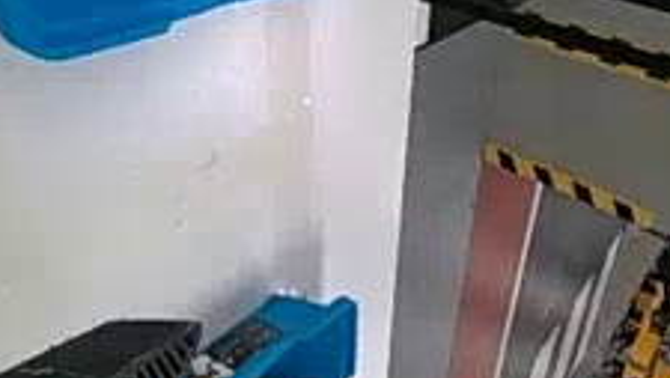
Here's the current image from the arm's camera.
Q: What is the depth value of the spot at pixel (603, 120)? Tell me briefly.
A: The distance from the camera to the spot at pixel (603, 120) is 2440 millimeters.
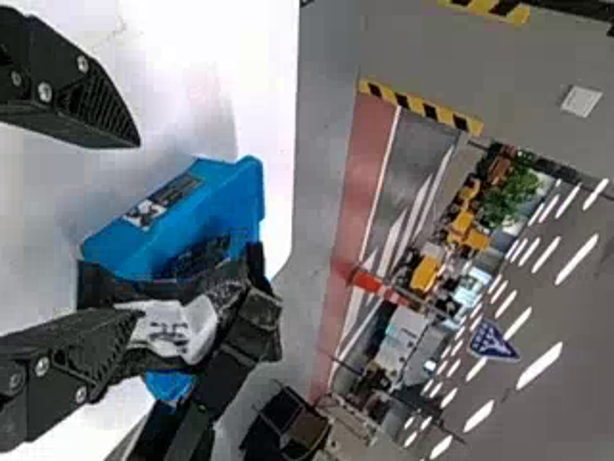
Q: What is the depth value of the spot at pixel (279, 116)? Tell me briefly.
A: The distance from the camera to the spot at pixel (279, 116) is 611 millimeters.
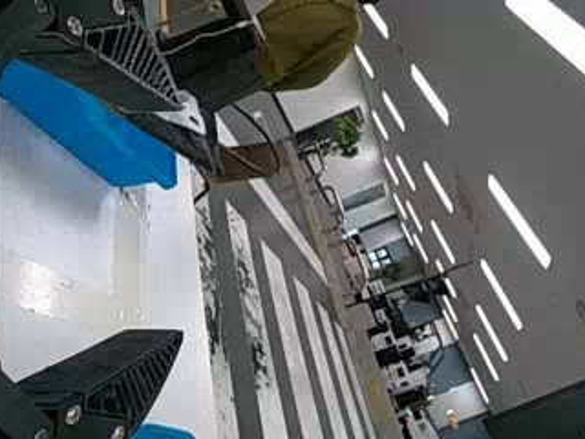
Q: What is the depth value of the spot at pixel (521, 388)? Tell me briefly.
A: The distance from the camera to the spot at pixel (521, 388) is 7056 millimeters.
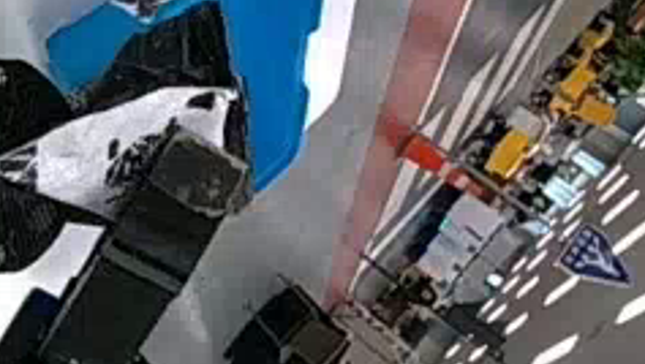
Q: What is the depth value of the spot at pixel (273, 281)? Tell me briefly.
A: The distance from the camera to the spot at pixel (273, 281) is 4497 millimeters.
